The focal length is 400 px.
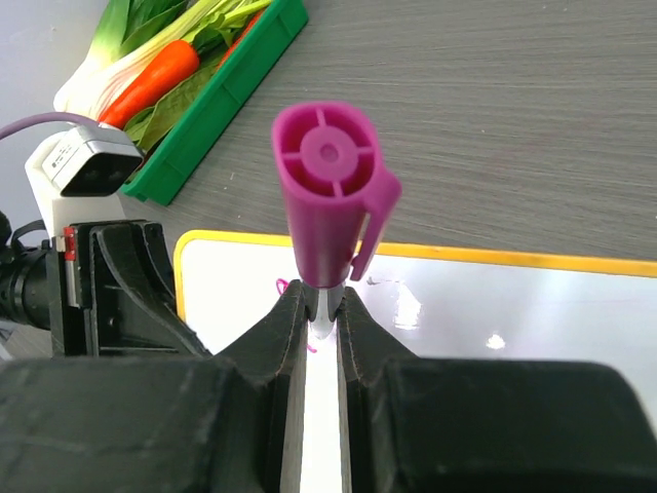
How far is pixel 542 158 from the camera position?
0.334 m

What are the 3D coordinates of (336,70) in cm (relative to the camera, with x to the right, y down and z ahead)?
(0.8, -22.0, 50.1)

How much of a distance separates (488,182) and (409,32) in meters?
0.239

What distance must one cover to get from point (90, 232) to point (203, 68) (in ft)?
1.209

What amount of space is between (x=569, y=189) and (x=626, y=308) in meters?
0.191

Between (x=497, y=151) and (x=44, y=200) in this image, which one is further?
(x=497, y=151)

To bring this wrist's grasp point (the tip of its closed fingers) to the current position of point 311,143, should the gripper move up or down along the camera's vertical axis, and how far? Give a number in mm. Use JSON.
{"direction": "up", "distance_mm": 32}

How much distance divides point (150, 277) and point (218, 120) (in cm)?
32.1

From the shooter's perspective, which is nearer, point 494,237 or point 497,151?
point 494,237

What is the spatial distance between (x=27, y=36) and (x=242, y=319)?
58.2cm

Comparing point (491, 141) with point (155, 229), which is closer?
point (155, 229)

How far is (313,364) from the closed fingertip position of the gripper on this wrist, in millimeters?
92

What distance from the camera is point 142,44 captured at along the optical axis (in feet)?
1.700

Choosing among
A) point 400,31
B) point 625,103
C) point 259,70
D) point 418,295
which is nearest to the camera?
point 418,295

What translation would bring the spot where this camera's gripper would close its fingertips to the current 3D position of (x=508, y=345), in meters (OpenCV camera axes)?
(0.079, 0.024, 0.021)

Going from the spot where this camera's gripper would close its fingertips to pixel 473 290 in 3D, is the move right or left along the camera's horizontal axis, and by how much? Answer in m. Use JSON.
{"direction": "right", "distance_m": 0.066}

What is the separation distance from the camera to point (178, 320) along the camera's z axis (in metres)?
0.252

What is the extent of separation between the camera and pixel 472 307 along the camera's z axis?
0.176m

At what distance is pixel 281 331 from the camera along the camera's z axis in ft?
0.316

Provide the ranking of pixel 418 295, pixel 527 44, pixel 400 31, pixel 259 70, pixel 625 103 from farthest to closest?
1. pixel 259 70
2. pixel 400 31
3. pixel 527 44
4. pixel 625 103
5. pixel 418 295

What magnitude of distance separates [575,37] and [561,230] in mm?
201

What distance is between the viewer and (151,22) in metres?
0.510

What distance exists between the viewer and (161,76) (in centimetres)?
50.0

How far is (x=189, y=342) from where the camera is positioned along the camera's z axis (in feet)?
0.802

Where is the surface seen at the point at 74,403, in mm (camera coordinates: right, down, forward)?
(-21, 13, 32)

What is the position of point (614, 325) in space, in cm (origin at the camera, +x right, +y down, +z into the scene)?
(10.9, 3.0, 15.3)

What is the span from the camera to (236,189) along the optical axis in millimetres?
485
